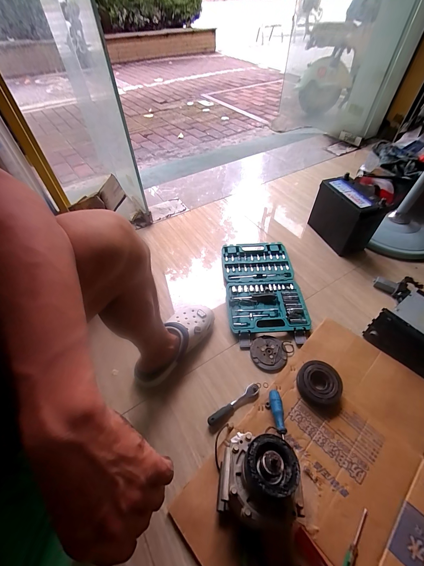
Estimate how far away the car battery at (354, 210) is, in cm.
92.7
